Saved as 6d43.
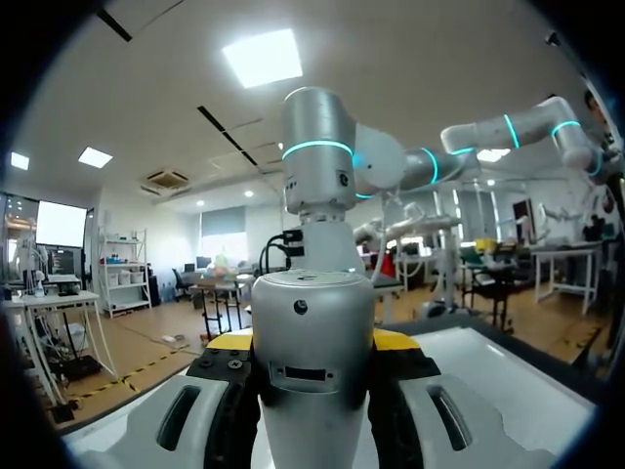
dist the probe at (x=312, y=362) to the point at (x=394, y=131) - 3.19 metres
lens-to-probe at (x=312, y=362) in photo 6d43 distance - 0.07 metres
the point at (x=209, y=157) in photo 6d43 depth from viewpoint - 2.83 metres
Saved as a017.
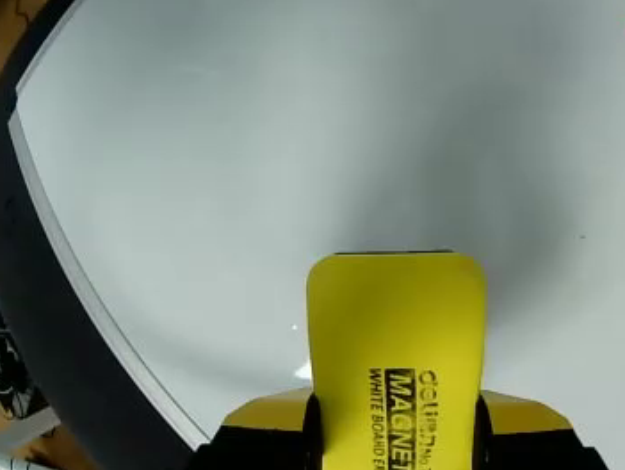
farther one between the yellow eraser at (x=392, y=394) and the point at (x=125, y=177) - the point at (x=125, y=177)
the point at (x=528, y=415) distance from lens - 0.07 metres
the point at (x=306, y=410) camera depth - 0.09 metres
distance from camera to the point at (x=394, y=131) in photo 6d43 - 2.55 metres
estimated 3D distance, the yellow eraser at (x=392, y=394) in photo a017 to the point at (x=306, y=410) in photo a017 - 0.02 metres
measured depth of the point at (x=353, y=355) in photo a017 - 0.09 metres
